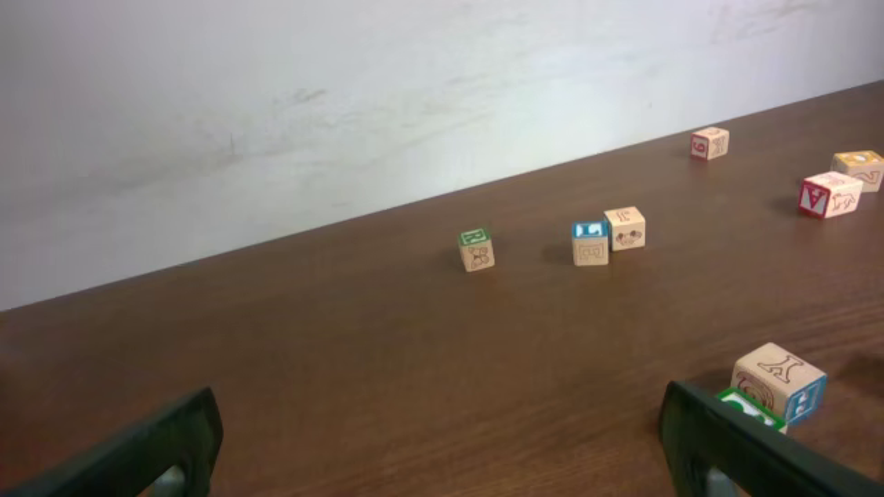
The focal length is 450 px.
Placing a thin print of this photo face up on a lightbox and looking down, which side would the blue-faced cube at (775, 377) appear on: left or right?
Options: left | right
right
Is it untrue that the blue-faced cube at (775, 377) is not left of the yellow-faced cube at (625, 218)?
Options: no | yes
no
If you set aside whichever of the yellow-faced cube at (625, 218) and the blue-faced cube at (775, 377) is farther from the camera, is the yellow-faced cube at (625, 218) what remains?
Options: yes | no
no
